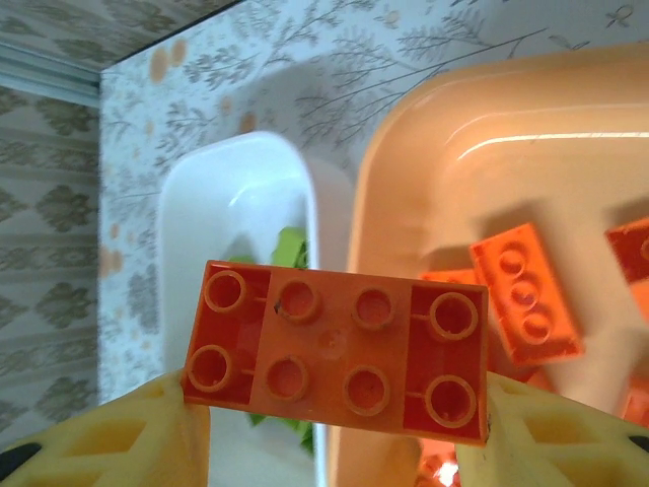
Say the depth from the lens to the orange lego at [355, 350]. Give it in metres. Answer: roughly 0.081 metres
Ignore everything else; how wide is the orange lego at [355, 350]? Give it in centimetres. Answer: roughly 3.0 centimetres
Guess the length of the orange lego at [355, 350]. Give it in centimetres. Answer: roughly 6.2 centimetres
